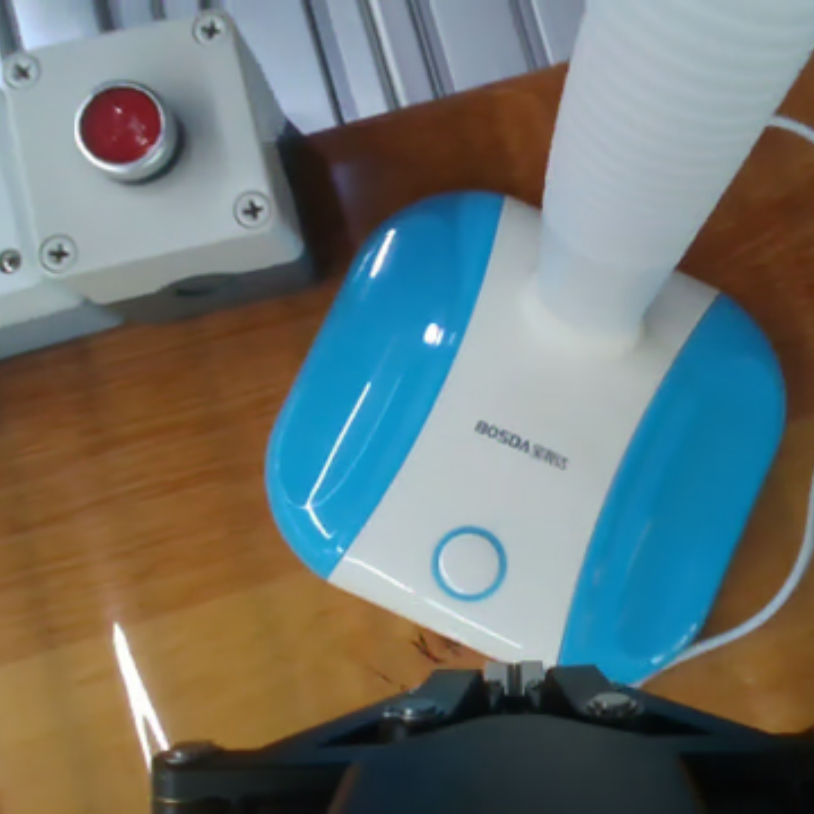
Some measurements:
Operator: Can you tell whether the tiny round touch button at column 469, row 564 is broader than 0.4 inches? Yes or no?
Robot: Yes
